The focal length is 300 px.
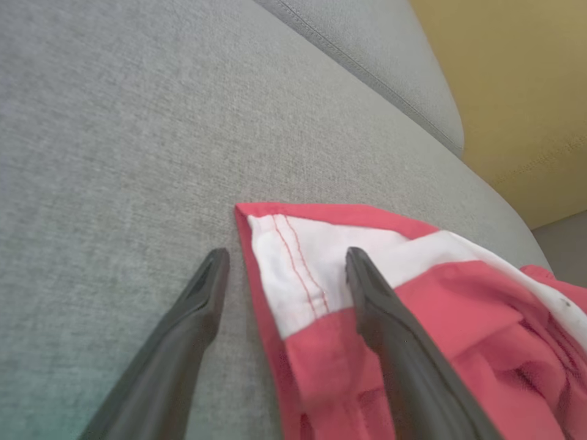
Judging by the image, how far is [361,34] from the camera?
478 mm

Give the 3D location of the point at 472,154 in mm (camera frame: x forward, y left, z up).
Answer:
(676, -400, 145)

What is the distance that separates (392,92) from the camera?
0.509 meters

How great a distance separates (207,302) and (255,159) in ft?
0.256

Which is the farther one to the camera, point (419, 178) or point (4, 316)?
point (419, 178)

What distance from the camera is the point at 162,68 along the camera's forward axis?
0.128m

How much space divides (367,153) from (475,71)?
0.715 m

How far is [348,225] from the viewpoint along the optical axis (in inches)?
5.09

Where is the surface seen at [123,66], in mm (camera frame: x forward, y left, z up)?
(115, 66, 60)

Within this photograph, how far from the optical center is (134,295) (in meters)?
0.083

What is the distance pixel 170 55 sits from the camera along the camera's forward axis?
5.32 inches

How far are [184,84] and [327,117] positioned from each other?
0.100 meters

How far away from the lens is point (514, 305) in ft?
0.481

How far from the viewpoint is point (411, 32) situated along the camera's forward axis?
708 millimetres

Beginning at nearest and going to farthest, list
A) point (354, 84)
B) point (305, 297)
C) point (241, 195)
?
point (305, 297), point (241, 195), point (354, 84)

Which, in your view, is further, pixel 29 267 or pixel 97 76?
pixel 97 76

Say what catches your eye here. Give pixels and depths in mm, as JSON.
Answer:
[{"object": "yellow cushion", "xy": [554, 91], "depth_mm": 588}, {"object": "bare sofa seat", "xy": [47, 153], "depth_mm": 84}]

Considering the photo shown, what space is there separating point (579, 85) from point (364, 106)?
1.918 feet
